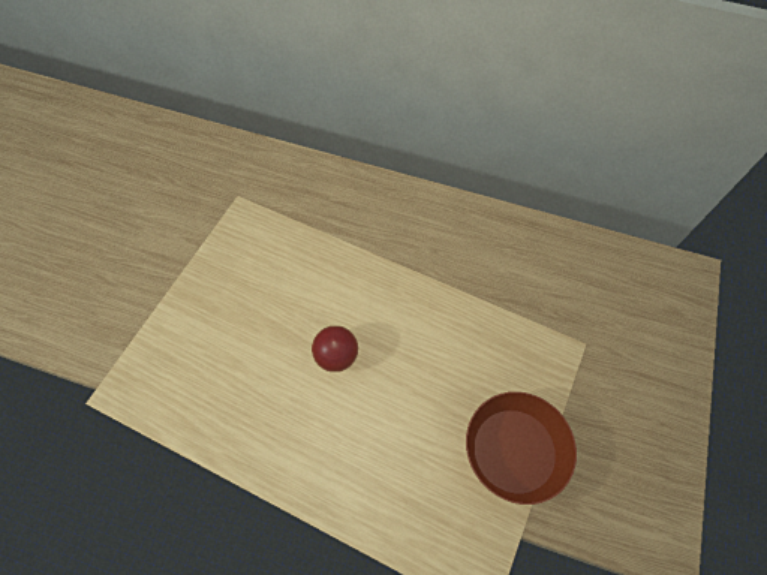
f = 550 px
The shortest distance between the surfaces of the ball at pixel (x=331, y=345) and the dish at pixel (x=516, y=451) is 178mm.
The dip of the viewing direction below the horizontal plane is 64 degrees.
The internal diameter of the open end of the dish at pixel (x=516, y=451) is 140mm.
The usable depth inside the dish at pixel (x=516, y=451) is 36mm.
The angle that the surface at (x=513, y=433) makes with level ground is 0 degrees.
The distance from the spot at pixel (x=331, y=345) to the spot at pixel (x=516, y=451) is 290mm.
